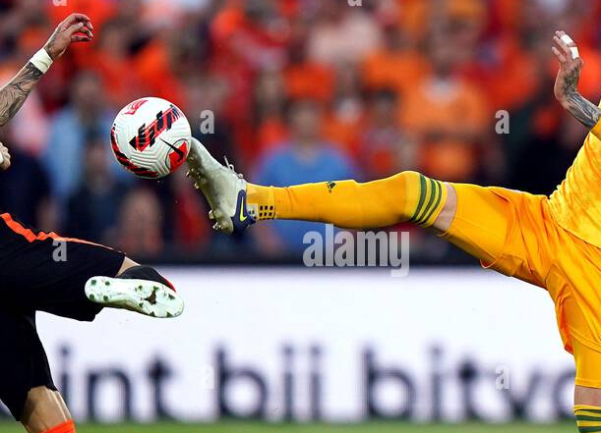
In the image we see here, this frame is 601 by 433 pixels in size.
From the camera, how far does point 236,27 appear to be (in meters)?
18.2

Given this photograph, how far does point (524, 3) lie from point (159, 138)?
10.6m

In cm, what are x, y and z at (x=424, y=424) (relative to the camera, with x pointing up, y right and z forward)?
(-170, 101, 1586)

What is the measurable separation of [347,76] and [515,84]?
5.21 feet

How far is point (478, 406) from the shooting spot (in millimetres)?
16008

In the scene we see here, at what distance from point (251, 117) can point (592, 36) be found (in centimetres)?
336

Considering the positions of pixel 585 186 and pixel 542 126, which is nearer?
pixel 585 186

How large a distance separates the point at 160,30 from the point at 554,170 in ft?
12.5

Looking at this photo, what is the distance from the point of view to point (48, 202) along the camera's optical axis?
16821mm

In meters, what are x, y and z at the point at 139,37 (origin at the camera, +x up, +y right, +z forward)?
(1.62, -1.46, 17.88)

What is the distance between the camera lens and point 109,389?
628 inches

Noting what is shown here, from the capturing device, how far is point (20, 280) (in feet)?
27.0

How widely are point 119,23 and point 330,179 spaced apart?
2.48 metres

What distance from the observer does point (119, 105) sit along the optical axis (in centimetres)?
1714

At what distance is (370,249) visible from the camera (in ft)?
55.7

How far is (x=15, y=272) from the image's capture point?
8230 millimetres

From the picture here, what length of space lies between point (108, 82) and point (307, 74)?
6.26ft

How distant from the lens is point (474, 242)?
861 cm

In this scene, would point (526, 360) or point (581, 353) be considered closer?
point (581, 353)

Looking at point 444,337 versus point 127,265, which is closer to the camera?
point 127,265

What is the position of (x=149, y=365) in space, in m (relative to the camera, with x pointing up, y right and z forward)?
(-1.22, -1.24, 15.98)
